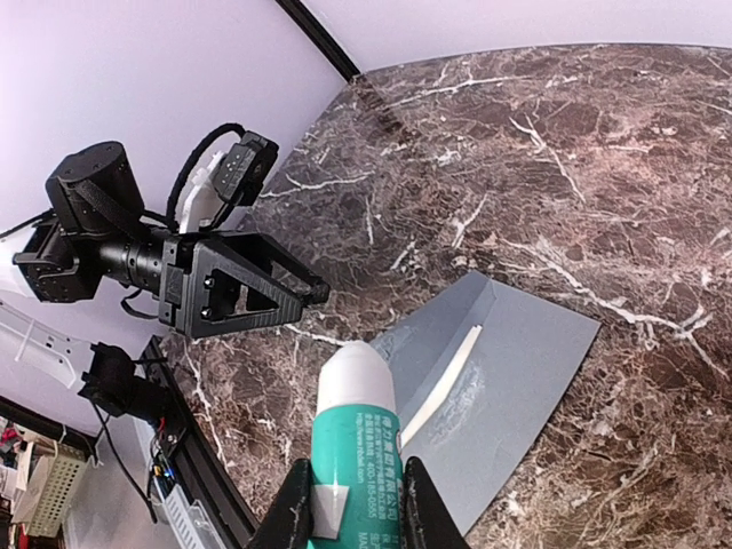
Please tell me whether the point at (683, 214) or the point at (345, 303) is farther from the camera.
the point at (345, 303)
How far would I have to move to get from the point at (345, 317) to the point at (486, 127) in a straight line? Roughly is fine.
approximately 285mm
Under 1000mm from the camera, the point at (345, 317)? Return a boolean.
true
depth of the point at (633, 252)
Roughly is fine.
approximately 259mm
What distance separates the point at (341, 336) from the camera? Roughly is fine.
approximately 409mm
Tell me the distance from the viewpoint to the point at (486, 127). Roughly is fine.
approximately 441mm
